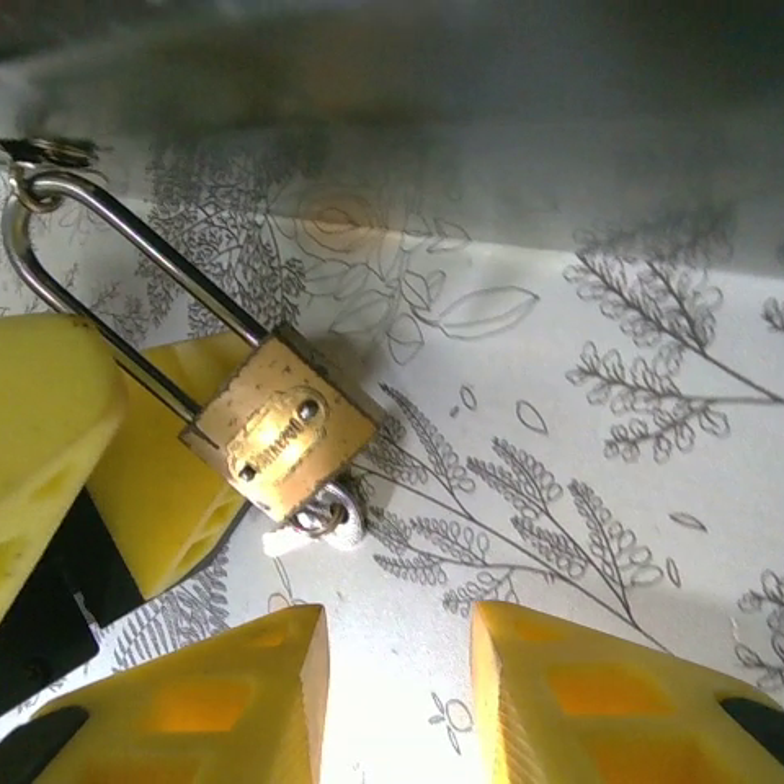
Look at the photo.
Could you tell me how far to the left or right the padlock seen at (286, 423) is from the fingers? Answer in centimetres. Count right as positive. -1.9
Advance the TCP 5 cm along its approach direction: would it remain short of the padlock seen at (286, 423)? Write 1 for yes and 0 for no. 0
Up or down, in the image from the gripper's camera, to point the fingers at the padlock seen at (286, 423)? up
